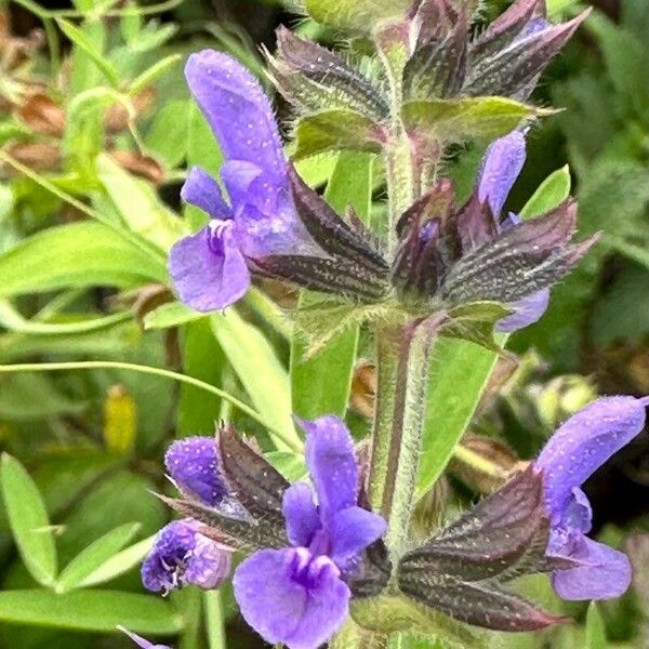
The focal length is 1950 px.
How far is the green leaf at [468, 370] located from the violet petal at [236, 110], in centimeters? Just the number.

2.9

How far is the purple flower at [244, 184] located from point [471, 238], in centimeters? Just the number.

1.3

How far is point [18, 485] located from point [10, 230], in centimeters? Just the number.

3.5

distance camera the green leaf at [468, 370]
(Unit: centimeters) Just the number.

13.4

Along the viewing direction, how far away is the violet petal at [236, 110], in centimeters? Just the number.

11.6

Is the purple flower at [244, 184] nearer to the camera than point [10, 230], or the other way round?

purple flower at [244, 184]

